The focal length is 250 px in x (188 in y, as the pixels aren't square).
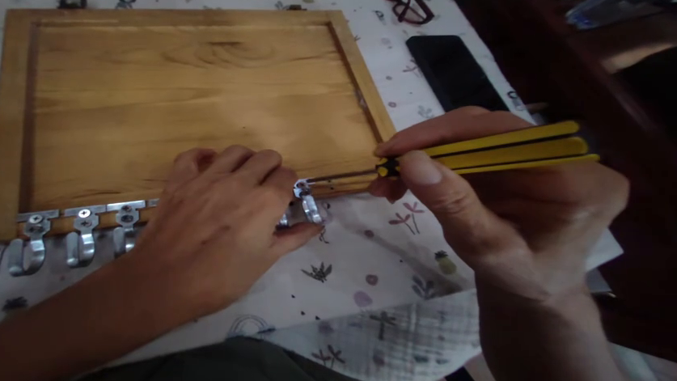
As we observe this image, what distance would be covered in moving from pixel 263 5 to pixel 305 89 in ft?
0.550

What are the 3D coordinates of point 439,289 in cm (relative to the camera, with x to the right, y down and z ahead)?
(7.7, 10.8, 27.8)

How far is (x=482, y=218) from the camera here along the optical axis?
5.24 inches

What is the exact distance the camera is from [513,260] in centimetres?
14.1

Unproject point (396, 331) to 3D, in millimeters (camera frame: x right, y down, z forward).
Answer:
(59, 225, 396)

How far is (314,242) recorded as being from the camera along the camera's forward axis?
0.768 ft

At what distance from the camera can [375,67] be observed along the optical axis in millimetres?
310

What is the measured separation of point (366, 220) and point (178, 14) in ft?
1.084

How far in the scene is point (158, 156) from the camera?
0.178 meters

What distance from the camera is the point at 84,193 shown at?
0.499 ft

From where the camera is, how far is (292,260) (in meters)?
0.224

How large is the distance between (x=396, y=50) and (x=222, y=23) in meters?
0.218

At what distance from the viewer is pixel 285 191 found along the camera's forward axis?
0.144 m

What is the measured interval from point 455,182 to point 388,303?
18.0 centimetres

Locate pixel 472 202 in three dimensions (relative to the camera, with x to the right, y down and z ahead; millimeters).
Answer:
(51, 5, 130)

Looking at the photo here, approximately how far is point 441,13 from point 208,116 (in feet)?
1.385

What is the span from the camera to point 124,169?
0.542 ft

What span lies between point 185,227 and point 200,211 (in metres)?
0.013
